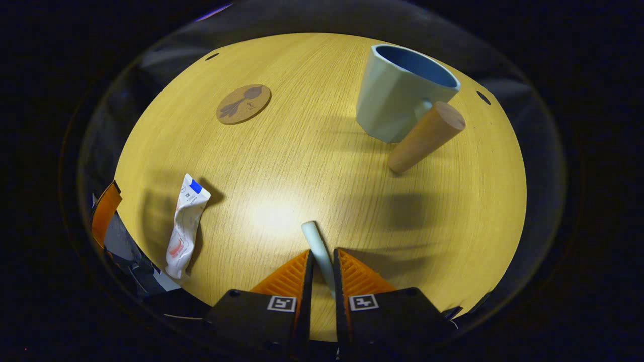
At which pixel can you see the round brown coaster, and how far away, in metres? (Use "not visible" if it's out of view.)
(243, 103), 0.18 m

i need the depth for pixel (337, 288)
Give it in metres.
0.08 m

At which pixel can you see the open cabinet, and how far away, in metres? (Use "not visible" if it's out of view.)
not visible

From where the camera sits, does pixel (255, 78) lie nearer than pixel (293, 132)? (Y/N)
N

Point to the wooden desktop. (Use "not visible" if it's out of view.)
(312, 166)

Which is the more distant of the pale cup and pixel (352, 181)? (Use "not visible" if it's out of view.)
pixel (352, 181)

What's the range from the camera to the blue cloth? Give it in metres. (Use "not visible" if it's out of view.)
not visible

